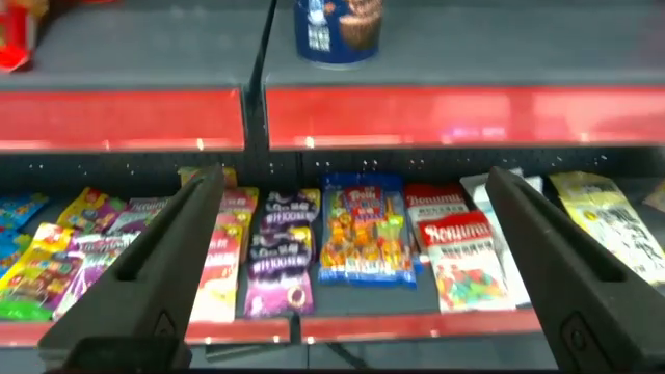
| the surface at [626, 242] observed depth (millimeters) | 605 |
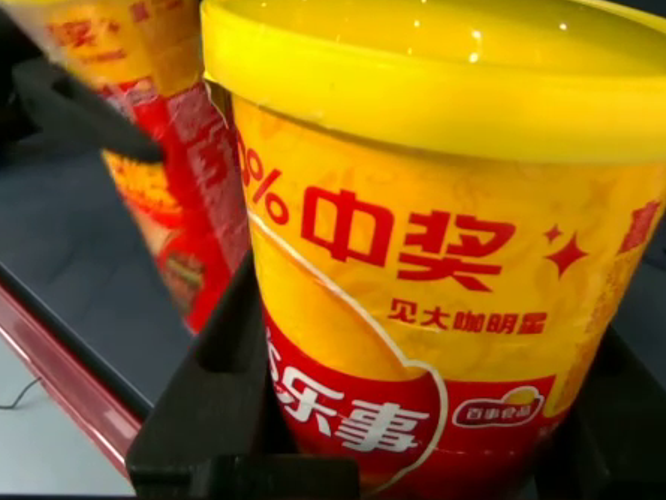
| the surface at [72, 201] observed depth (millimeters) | 435 |
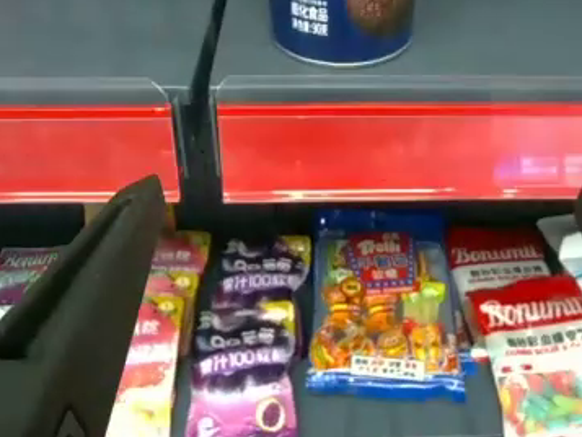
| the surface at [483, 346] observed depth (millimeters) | 559 |
